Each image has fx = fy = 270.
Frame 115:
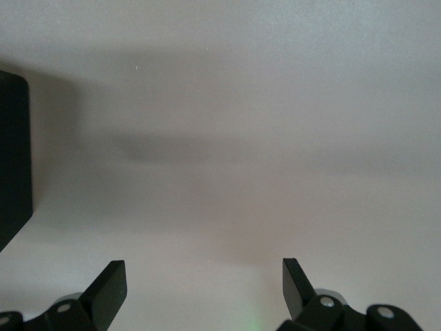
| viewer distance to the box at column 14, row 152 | 325 millimetres |
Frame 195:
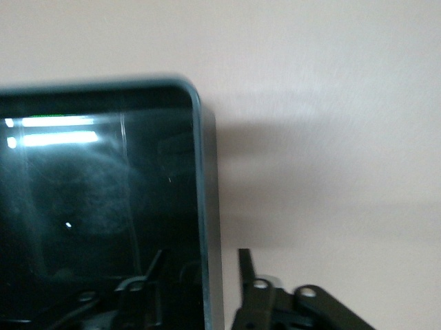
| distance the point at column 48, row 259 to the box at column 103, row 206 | 79 millimetres |
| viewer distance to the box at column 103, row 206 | 234 millimetres |
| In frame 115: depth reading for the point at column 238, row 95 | 327 millimetres |
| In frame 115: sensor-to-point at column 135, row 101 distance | 332 millimetres |
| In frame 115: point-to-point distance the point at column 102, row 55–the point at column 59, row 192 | 210 millimetres |
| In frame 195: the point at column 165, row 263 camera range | 142 millimetres |
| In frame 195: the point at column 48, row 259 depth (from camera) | 246 millimetres |
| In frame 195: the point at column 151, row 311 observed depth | 116 millimetres |
